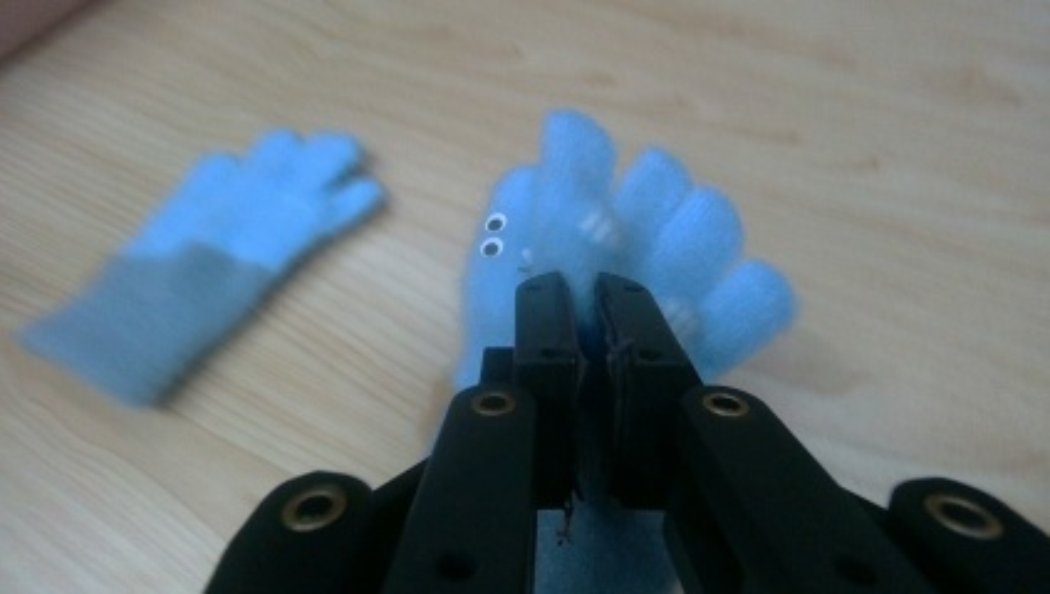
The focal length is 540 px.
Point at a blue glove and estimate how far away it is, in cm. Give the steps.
Pixel: (256, 206)
Edges: (75, 371), (344, 134)
Apparent size = sqrt((344 - 75)^2 + (371 - 134)^2) = 359 px
Real size: about 12.9 cm
Distance from the camera = focal length * real size / apparent size = 540 * 12.9 / 359 = 19.4 cm
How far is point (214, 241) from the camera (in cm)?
20.2
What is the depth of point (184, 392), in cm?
18.7
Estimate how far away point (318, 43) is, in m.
0.280
